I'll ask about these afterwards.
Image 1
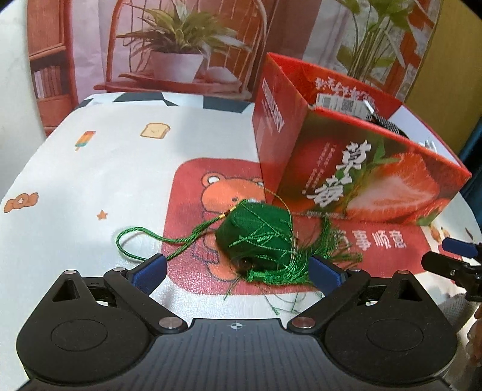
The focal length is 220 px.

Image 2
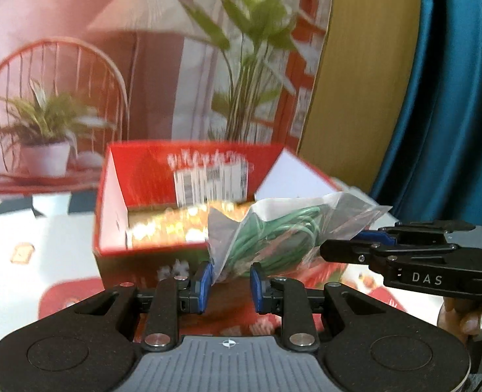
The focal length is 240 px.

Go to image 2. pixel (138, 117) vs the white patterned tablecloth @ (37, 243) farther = pixel (138, 117)
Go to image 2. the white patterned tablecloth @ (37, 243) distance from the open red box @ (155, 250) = 10.9 in
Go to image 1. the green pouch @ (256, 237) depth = 6.6 in
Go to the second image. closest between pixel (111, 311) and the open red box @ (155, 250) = pixel (111, 311)
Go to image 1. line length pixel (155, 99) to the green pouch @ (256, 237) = 14.9 in
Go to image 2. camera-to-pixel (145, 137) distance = 22.1 in
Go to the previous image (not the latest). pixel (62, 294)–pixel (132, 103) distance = 16.1 in
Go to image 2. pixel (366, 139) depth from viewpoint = 27.4 in
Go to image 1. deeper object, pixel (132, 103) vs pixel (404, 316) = pixel (132, 103)
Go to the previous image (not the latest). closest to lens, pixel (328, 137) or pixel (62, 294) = pixel (62, 294)
